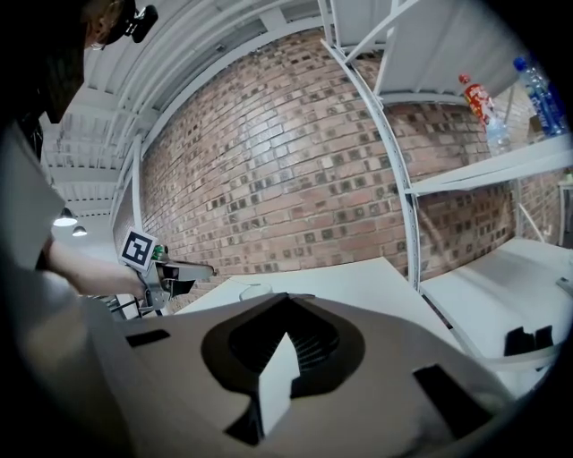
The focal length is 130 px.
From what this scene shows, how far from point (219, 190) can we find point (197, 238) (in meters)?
0.399

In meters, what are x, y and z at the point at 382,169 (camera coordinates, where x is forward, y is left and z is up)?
(0.471, -0.395, 0.235)

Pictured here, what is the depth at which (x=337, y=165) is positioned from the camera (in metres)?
0.528

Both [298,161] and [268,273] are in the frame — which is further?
[268,273]

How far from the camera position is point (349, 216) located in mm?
539

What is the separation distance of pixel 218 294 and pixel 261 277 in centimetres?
22.4

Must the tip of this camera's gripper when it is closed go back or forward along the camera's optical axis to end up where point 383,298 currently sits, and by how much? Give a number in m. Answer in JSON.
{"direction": "forward", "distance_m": 0.177}

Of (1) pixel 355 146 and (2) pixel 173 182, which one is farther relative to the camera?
(2) pixel 173 182

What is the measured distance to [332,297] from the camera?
36.6 cm

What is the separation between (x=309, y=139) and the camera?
55.1cm

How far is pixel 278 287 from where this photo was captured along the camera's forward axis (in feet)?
1.673

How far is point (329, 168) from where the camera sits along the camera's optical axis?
54.2 cm

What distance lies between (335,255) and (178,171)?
1269mm

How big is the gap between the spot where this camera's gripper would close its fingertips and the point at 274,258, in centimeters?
57.8

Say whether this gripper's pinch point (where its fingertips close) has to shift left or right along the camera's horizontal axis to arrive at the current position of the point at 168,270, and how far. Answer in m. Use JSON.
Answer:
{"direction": "left", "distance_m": 0.230}

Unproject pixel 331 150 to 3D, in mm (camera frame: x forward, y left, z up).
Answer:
(528, -191, 326)

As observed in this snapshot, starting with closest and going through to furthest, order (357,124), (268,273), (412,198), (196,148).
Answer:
(412,198), (357,124), (268,273), (196,148)

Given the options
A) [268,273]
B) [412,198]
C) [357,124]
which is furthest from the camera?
[268,273]

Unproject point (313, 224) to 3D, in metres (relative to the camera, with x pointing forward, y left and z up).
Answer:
(0.590, -0.116, 0.004)

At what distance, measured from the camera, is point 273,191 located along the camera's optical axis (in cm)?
63.4

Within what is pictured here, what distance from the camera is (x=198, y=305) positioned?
457 mm

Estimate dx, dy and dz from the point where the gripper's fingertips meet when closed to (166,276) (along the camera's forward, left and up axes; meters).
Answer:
(0.103, 0.238, -0.050)

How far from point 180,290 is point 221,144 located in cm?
81.1

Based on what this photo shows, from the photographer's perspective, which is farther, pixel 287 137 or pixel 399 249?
pixel 287 137

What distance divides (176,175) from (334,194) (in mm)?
1189

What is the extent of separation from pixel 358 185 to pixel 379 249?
28.4 cm

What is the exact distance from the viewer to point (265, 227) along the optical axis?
66.8 cm
